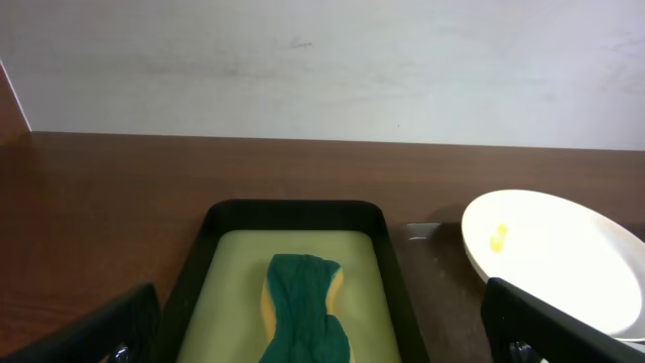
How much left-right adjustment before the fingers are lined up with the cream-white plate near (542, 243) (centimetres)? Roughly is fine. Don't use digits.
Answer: Right: twenty-five centimetres.
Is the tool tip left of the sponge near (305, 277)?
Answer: No.
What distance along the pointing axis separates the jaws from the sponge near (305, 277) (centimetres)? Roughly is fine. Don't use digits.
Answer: Fifteen centimetres.
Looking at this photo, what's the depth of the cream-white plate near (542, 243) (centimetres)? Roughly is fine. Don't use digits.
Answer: Thirty-seven centimetres.
